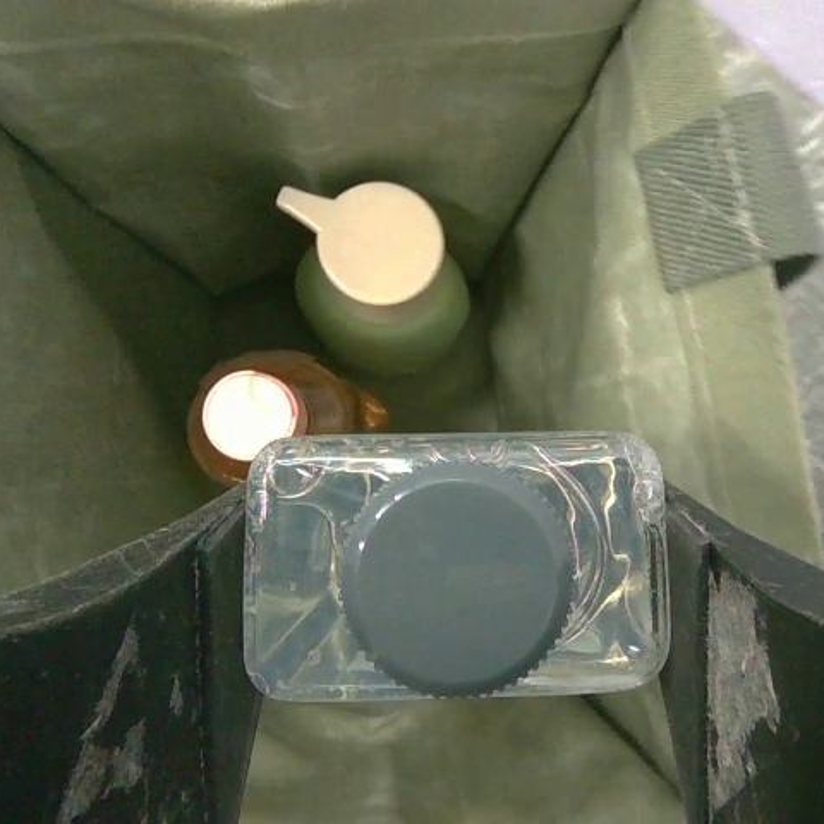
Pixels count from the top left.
Q: What is the longest measurement of the translucent grey container? Roughly is fine.
A: 7 cm
Q: So which is further, the green bottle or the translucent grey container?
A: the green bottle
